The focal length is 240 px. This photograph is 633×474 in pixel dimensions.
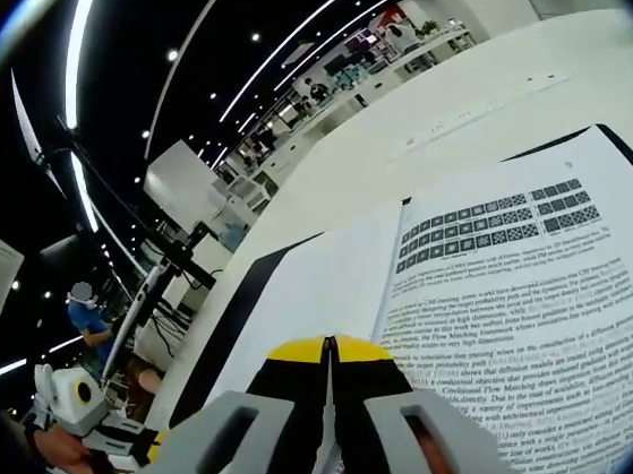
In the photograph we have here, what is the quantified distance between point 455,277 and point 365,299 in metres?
0.06

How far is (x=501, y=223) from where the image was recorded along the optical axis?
0.10 m

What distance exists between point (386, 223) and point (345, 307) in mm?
76

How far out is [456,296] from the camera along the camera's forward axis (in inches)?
3.90

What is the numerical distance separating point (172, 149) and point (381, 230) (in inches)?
202.79

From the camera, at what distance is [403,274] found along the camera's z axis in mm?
137

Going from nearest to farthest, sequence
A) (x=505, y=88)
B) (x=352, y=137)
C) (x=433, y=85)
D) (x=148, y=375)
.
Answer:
1. (x=505, y=88)
2. (x=433, y=85)
3. (x=352, y=137)
4. (x=148, y=375)

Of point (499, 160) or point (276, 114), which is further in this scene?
point (276, 114)

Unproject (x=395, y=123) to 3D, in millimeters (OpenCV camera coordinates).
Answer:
(146, -211, 393)

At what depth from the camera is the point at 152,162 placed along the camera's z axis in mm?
3692

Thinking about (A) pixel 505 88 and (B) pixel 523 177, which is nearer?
(B) pixel 523 177

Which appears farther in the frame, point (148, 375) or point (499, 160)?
point (148, 375)

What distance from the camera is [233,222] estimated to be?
3993 millimetres

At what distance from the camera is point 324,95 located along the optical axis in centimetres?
485.0

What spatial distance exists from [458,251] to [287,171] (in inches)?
105.38

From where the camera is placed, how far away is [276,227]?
45.2 cm

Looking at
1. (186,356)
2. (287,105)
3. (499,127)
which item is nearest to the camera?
(499,127)

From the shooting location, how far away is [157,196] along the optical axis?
4.01 meters

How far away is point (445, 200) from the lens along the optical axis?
150 mm

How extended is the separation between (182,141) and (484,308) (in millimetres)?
5386

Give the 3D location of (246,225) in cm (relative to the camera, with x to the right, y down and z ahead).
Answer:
(-120.5, -19.2, 399.1)

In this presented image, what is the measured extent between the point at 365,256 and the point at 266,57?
18.032 feet

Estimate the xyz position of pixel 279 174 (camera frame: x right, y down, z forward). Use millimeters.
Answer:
(-443, -733, 2740)
